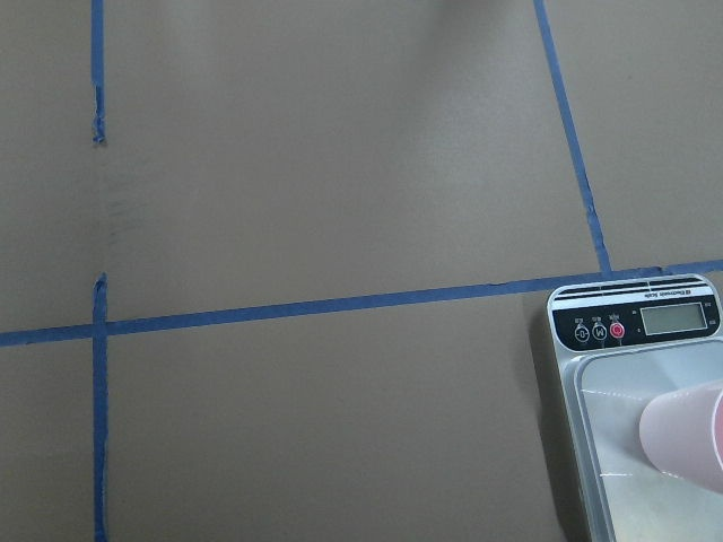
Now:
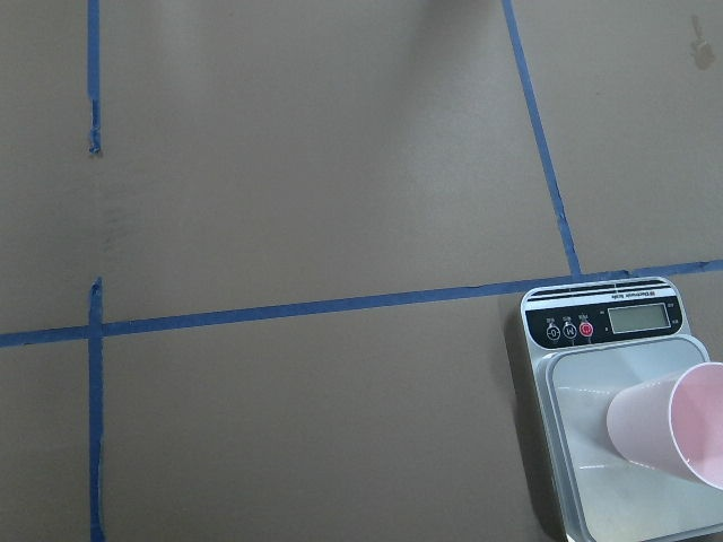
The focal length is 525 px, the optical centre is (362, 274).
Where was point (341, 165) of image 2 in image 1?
[357, 155]
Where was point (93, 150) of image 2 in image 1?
[97, 140]
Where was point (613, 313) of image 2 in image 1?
[646, 313]
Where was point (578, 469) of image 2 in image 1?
[608, 480]
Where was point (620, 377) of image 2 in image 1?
[654, 382]
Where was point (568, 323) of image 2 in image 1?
[598, 324]
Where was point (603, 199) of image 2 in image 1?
[636, 190]
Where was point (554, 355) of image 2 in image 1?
[582, 357]
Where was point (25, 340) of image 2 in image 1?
[27, 339]
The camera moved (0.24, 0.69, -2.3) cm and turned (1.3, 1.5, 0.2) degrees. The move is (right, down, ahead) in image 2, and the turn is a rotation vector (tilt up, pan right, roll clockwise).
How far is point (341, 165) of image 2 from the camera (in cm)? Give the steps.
Match in image 1: (357, 155)
Lens distortion: small
With the camera's turn undone = (357, 155) rotated by (-1.3, -1.5, -0.2) degrees = (343, 167)
Shift in x = 343 − 341 = 2 px, too small to triangulate
Depth ≈ 46.3 cm
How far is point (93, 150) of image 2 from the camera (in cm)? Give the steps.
Match in image 1: (97, 140)
Lens distortion: small
With the camera's turn undone = (97, 140) rotated by (-1.3, -1.5, -0.2) degrees = (81, 152)
Shift in x = 81 − 93 = -12 px
Pixels from centre = 81 − 362 = -281 px
Depth = (focal length × move right − pixels from centre × move ahead) ÷ shift = (525 × 0.24 − (-281) × (-2.3)) ÷ (-12) = (126 − 646.3) ÷ (-12) = -520.3 ÷ (-12) = 43.4 cm
